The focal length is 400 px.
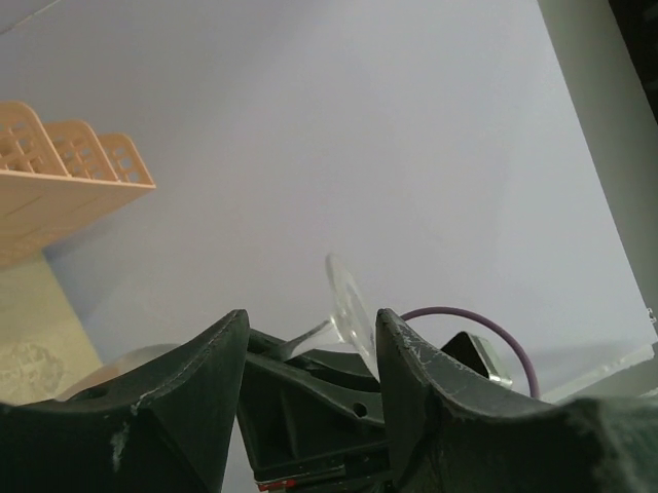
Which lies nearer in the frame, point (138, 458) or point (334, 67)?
point (138, 458)

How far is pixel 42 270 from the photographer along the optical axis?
2.099 ft

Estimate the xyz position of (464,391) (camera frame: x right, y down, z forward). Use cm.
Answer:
(2.5, 2.7, 7.5)

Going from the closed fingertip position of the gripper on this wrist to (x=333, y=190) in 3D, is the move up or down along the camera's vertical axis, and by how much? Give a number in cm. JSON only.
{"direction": "up", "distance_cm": 12.9}

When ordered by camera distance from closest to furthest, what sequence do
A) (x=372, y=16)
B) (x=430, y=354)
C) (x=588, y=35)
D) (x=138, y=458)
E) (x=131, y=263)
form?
(x=138, y=458) → (x=430, y=354) → (x=372, y=16) → (x=131, y=263) → (x=588, y=35)

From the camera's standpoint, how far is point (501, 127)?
68.0 centimetres

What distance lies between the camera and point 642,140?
73.33 inches

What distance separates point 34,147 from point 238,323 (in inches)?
14.03

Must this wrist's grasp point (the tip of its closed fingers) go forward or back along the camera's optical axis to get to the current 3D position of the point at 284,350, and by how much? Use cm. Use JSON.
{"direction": "forward", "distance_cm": 5.3}

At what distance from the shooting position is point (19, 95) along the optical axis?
0.684 meters

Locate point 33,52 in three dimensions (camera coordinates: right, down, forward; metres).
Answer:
(-0.512, -0.336, 0.674)

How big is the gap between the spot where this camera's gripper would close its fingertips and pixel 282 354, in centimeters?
6.1

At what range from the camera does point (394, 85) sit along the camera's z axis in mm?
670

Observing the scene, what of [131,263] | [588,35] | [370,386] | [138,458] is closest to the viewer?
[138,458]

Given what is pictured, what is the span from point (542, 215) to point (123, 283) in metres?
0.761

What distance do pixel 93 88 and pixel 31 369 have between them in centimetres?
46.1

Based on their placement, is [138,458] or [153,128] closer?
[138,458]

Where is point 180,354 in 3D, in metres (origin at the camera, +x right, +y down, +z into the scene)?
(-0.037, 0.025, 0.096)

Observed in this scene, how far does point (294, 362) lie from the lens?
20.7 centimetres

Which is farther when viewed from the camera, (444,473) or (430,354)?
(430,354)

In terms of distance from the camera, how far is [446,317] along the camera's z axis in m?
0.733

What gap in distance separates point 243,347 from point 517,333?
0.716 m

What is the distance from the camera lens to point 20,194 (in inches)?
13.41

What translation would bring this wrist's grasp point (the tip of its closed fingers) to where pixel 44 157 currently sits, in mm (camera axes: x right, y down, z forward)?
(-256, -109, 213)

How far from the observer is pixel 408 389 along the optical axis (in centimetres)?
9.0

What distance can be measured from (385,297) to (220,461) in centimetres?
63.5

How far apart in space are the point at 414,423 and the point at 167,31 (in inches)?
30.13
